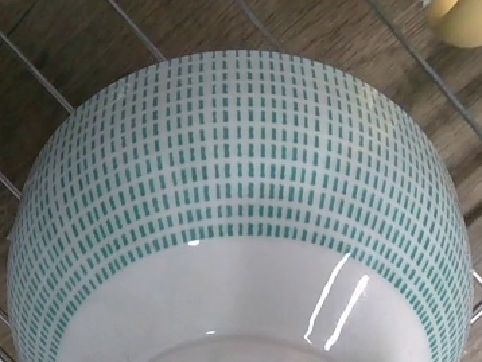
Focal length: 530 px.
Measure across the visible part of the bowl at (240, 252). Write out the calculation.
Real span ≈ 9.3 cm
Edges: (10, 300), (470, 300)
Apparent span = 470 - 10 = 460 px
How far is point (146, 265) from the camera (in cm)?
8.5
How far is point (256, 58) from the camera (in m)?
0.099
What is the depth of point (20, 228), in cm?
10.3
